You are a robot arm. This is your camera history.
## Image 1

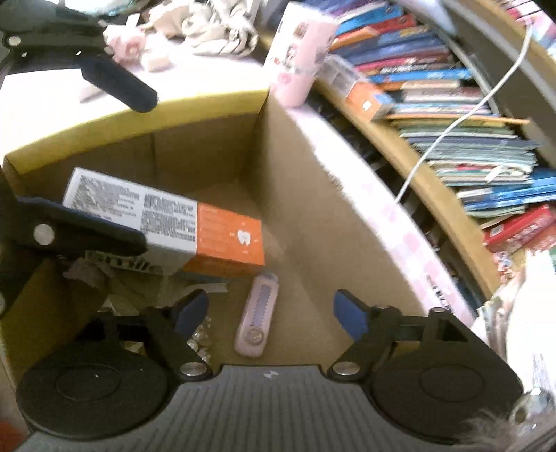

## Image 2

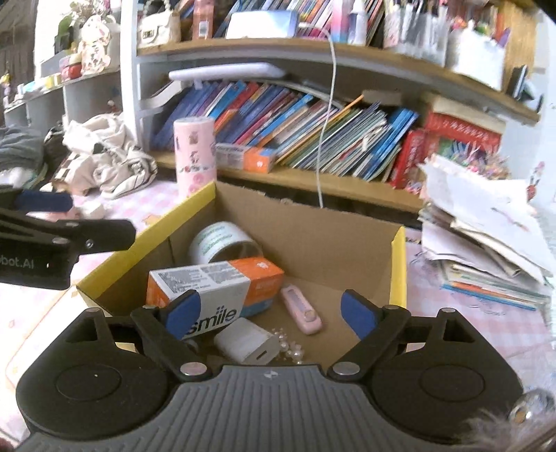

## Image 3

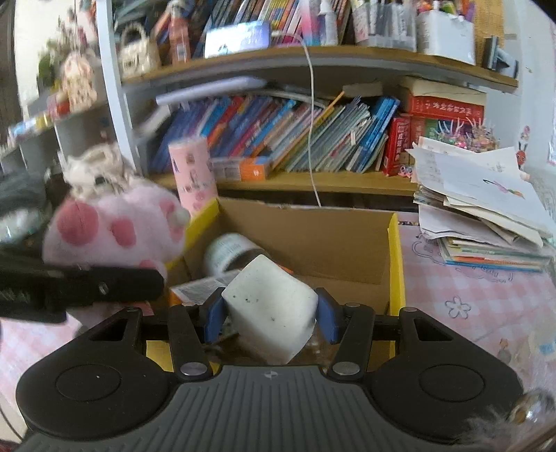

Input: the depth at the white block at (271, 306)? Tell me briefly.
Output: Depth: 5.0 inches.
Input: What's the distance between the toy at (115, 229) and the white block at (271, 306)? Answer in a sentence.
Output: That's roughly 3.5 inches.
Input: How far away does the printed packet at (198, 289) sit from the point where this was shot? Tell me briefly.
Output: Approximately 9.4 inches.
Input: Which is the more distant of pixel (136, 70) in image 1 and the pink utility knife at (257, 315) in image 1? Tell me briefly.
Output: Probably pixel (136, 70) in image 1.
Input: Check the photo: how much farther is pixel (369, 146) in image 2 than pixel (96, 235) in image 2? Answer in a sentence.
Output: It's 15.7 inches deeper.
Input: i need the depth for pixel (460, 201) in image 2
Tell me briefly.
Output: 12.5 inches.
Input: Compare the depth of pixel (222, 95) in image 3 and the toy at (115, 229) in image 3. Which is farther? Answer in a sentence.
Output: Pixel (222, 95) in image 3 is more distant.
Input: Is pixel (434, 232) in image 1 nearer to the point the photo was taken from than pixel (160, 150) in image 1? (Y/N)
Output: N
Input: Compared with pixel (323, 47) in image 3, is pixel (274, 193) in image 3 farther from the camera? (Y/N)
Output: Y
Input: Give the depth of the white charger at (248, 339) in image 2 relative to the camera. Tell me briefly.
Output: About 9.0 inches from the camera.
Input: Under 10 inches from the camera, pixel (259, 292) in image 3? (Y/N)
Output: Y
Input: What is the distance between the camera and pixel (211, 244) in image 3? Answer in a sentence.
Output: It's 13.5 inches away.
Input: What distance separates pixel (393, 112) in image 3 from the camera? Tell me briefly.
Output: Estimated at 18.7 inches.
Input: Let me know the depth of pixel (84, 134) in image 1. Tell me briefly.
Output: Approximately 5.3 inches.
